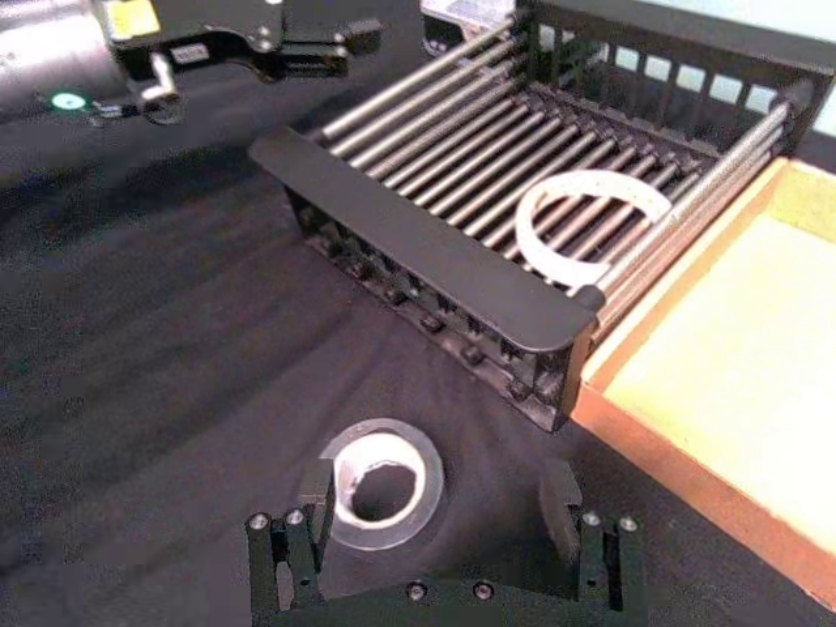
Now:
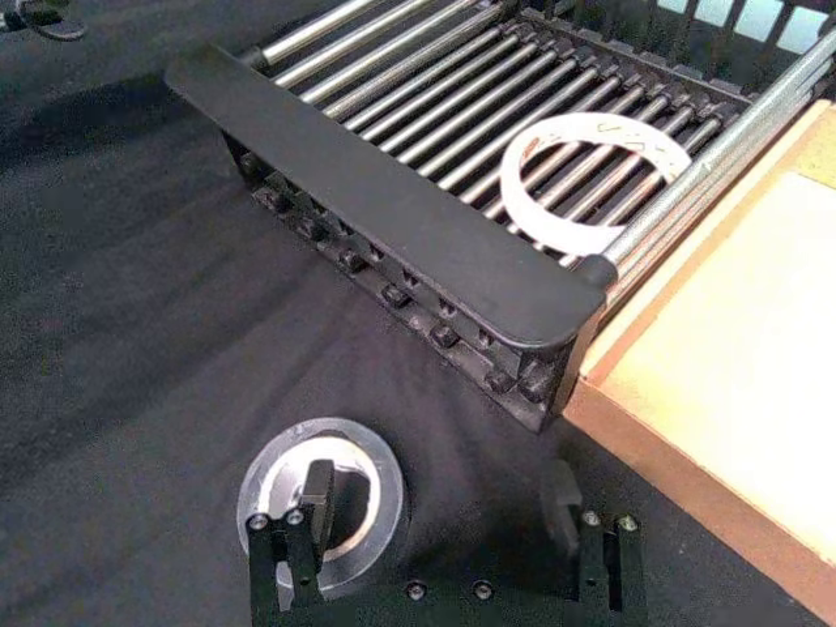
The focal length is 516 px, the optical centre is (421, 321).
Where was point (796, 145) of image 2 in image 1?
[760, 195]
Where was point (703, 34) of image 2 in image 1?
[685, 99]
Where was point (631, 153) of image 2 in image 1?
[624, 203]
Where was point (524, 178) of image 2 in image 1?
[535, 225]
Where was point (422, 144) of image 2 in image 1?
[449, 198]
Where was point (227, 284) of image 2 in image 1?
[290, 316]
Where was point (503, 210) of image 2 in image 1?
[518, 252]
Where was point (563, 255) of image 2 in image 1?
[569, 288]
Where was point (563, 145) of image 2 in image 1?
[568, 198]
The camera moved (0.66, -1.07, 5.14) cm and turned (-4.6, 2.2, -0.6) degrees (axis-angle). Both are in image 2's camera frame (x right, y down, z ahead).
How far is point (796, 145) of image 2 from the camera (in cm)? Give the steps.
Match in image 1: (760, 195)
Lens distortion: small
Corrected for the turn = (760, 195) rotated by (4.6, -2.2, 0.6) degrees = (741, 157)
Parallax in x = 741 - 796 = -55 px
Pixels from centre = 741 - 421 = 320 px
Depth = (focal length · move right - pixels from centre · move ahead) / parallax = (516 · 0.66 - 320 · 5.14) / (-55) = (340.56 - 1644.8) / (-55) = -1304.24 / (-55) = 23.7 cm
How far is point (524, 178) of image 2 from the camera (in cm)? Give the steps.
Match in image 1: (535, 225)
Lens distortion: small
Corrected for the turn = (535, 225) rotated by (4.6, -2.2, 0.6) degrees = (517, 183)
Parallax in x = 517 - 524 = -7 px, too small to triangulate
Depth ≈ 27.8 cm
